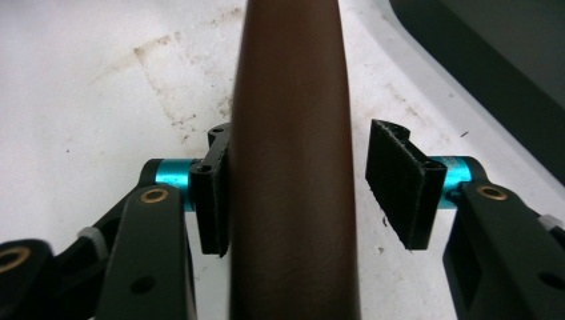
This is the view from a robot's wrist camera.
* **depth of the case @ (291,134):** 8cm
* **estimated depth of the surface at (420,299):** 12cm
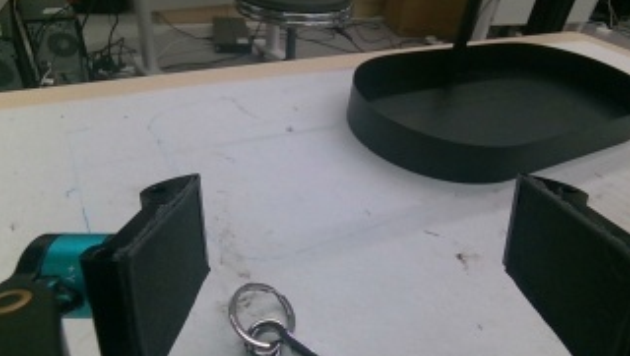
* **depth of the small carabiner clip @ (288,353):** 17cm
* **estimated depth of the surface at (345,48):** 228cm
